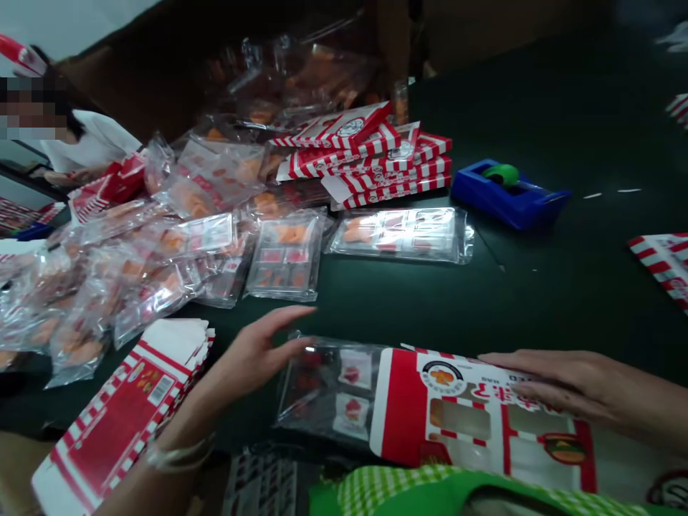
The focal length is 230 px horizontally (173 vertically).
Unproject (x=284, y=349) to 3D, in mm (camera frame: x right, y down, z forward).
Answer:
(-65, 129, 235)

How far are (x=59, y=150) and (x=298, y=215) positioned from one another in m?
1.339

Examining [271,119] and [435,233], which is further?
[271,119]

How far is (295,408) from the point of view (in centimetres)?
28.0

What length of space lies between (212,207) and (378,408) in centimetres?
56.0

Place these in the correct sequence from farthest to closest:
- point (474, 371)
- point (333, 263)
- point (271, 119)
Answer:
point (271, 119) → point (333, 263) → point (474, 371)

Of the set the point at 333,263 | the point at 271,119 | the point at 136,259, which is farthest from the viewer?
the point at 271,119

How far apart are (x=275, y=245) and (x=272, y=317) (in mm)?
227

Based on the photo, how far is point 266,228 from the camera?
0.468 meters

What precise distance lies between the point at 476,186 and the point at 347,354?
1.256 feet

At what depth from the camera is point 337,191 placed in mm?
495

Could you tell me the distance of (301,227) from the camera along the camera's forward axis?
445mm

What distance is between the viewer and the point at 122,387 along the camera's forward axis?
1.018ft

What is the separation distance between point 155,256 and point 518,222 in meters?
0.670

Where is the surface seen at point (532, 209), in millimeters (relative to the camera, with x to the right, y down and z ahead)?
(250, -88, 341)

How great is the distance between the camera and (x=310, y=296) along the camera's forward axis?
0.382 metres

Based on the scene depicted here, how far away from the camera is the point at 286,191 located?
20.96 inches

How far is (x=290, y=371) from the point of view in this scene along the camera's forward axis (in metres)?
0.308

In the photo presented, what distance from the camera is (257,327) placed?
0.246m

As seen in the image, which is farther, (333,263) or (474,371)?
(333,263)

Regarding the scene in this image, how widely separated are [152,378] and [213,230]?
1.200 feet

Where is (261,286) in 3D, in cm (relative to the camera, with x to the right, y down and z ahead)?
(-15.5, 7.0, 40.1)
